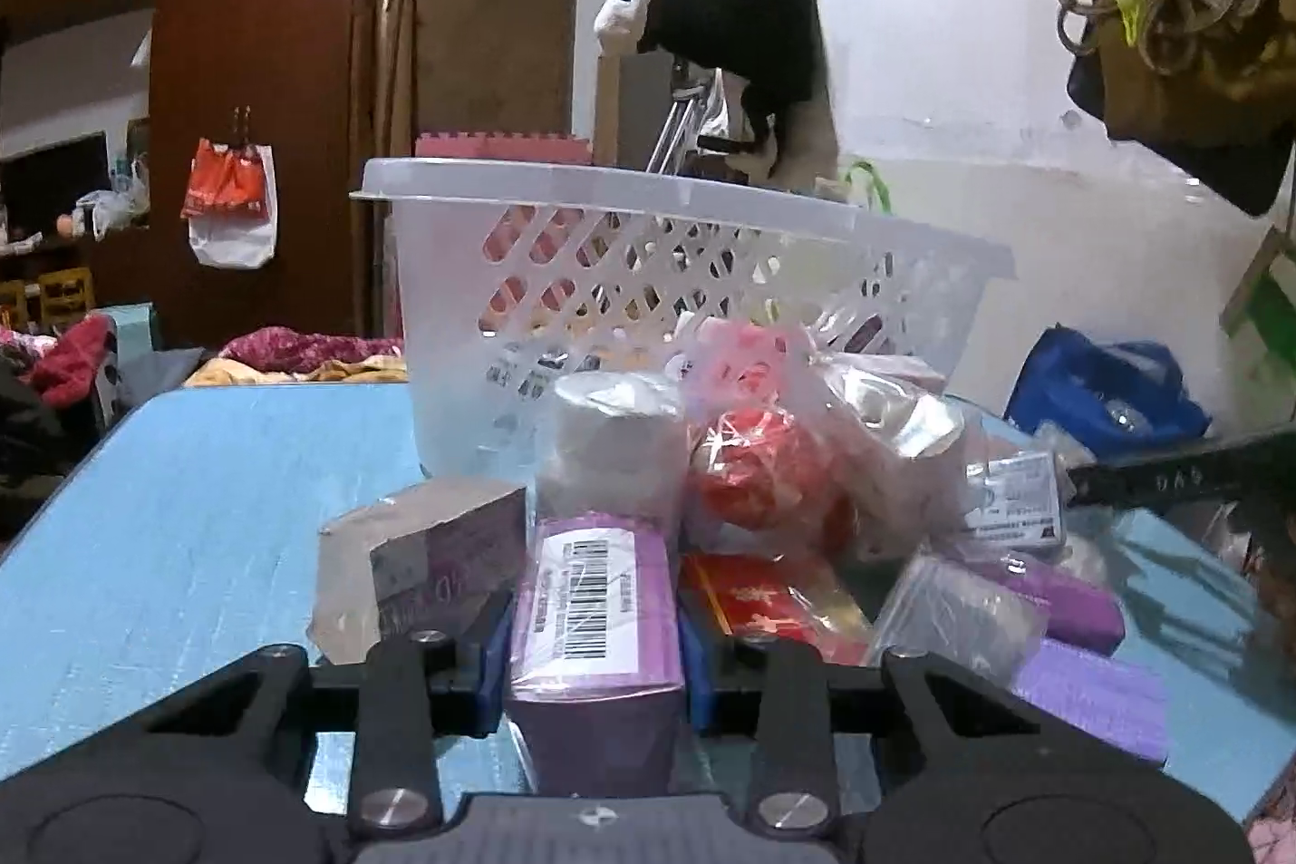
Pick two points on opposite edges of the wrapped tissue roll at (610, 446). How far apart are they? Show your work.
Actual span ≈ 4.1 cm
Edge pixels: (537, 438), (688, 455)
Span in pixels = √((688 − 537)² + (455 − 438)²) = 152 px
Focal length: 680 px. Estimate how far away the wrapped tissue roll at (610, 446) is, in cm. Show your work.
Depth = focal length × actual span / span in pixels = 680 × 4.1 / 152 = 18.3 cm
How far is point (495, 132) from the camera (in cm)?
264.4
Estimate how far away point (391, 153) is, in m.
2.40
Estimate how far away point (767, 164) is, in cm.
142.0
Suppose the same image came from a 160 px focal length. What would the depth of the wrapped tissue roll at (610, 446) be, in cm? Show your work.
Depth = focal length × actual span / span in pixels = 160 × 4.1 / 152 = 4.3 cm
